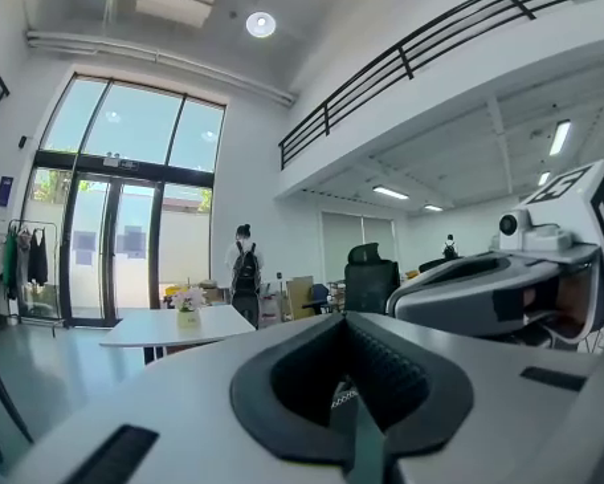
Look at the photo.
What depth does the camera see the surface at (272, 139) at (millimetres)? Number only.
4303
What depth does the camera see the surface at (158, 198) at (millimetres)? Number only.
3344
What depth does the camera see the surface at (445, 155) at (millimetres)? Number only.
2592
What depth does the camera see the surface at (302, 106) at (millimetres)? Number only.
3765
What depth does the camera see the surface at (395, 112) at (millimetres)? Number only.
1744
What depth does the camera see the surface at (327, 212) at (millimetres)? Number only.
5081
